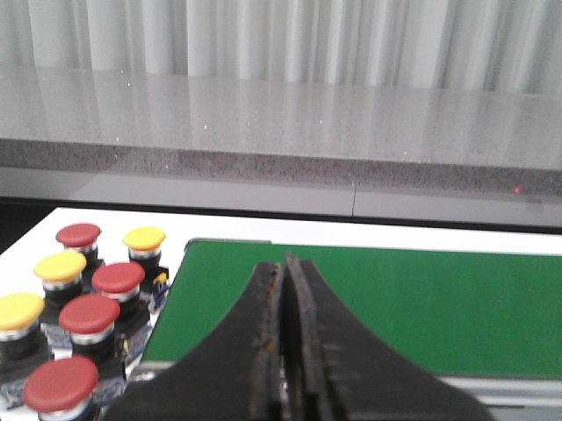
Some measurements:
Prompt: Could you check if the point at (364, 17) is closer to the camera than 50 cm?
Response: Nope.

Prompt: Check which of the point at (368, 27) and the point at (536, 310) is farther from the camera.
Response: The point at (368, 27) lies farther out.

Prompt: What is the distance between the camera and the point at (133, 50)? Roughly is fine.
Response: Roughly 113 cm from the viewpoint.

Prompt: For this image, determine the depth of the point at (235, 276). Roughly is fine.
Response: Close to 35 cm.

Prompt: What is the direct line distance between the point at (536, 310) and the point at (13, 185)? Roughly is fine.
Response: Best guess: 64 cm.

Prompt: Please tell me whether the point at (487, 338) or the point at (13, 185) is farther from the camera.
Response: That's the point at (13, 185).

Prompt: Not the pixel distance, the real one: how far is the point at (368, 27) from the point at (133, 50)? Roughly is fine.
Response: Best guess: 61 cm.

Prompt: I'd like to know the distance between the point at (364, 17) and the point at (235, 276). Roughly is fine.
Response: I get 95 cm.

